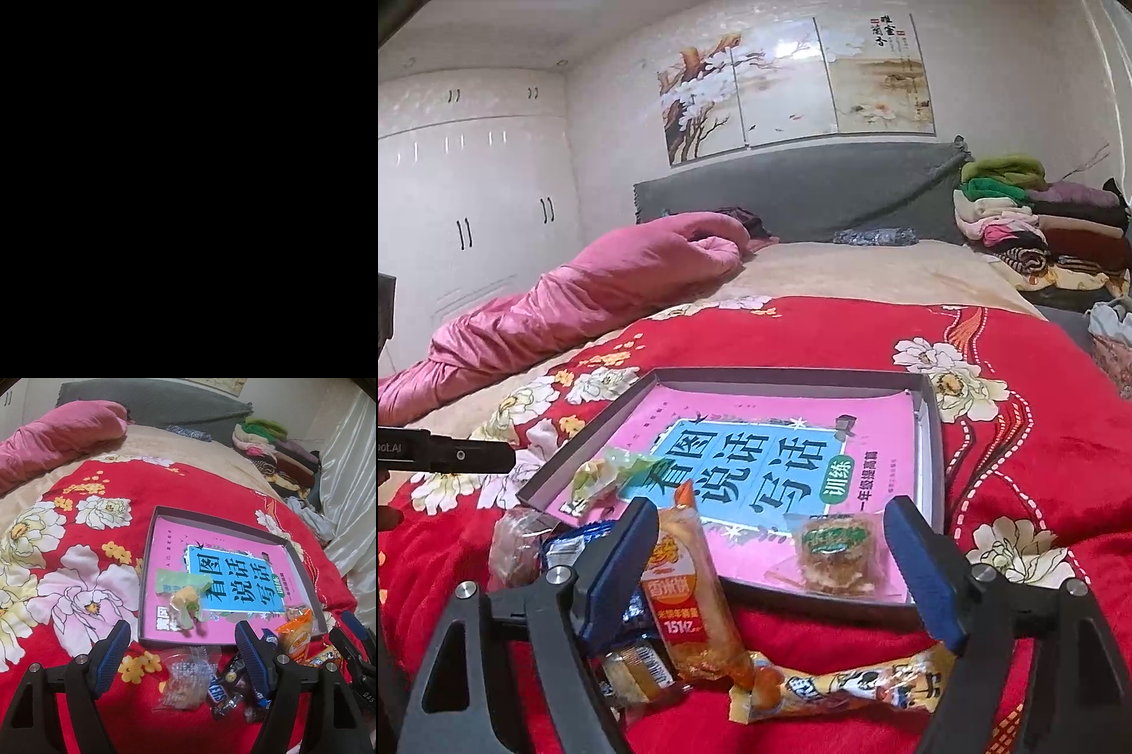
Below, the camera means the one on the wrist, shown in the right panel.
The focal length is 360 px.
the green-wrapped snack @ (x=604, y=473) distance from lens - 255 mm
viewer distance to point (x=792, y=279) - 917 mm
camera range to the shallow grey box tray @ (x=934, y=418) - 243 mm
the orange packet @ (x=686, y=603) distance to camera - 131 mm
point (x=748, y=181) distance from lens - 1974 mm
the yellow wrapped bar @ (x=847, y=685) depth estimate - 91 mm
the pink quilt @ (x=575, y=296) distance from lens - 748 mm
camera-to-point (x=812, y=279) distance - 897 mm
